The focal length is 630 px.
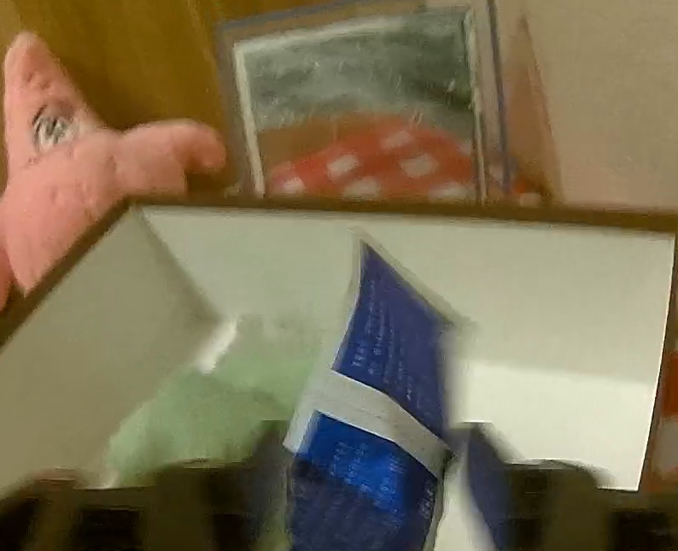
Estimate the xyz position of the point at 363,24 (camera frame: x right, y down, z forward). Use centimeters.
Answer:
(1.6, -17.4, 41.9)

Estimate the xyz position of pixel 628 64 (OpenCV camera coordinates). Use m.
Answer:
(0.151, -0.112, 0.300)

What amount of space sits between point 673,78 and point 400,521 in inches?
9.99

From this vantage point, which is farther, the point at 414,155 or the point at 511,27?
the point at 414,155

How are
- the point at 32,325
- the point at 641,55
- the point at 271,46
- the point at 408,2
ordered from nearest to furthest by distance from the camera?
the point at 641,55
the point at 32,325
the point at 408,2
the point at 271,46

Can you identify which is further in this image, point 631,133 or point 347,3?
point 347,3

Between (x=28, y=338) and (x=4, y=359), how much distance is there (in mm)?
21

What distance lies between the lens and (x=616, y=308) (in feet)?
0.922

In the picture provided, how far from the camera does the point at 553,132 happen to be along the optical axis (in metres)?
0.427

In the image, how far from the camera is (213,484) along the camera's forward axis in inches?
3.63

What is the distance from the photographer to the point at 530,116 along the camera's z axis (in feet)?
1.478

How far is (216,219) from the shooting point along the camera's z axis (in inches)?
15.06

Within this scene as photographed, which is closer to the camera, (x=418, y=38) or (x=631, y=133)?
(x=631, y=133)

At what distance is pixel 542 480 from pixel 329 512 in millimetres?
42

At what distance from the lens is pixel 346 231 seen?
1.098 feet

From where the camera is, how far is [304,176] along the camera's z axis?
0.494 m

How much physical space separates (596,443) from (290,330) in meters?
0.211

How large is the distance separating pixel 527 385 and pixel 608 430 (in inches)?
2.17

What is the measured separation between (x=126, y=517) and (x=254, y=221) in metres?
0.292

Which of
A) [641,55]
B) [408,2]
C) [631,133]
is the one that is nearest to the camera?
[641,55]

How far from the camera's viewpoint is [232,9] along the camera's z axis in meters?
0.536

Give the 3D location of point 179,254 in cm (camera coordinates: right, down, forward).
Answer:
(-10.9, -1.5, 42.8)

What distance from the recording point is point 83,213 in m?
0.448
